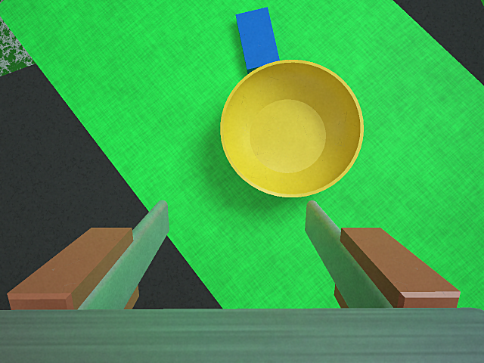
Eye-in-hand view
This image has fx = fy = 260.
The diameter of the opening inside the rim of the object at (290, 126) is 11.7 centimeters.
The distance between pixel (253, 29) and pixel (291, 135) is 11.7 centimeters.
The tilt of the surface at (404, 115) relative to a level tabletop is 0 deg.
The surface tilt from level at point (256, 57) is 0 deg.
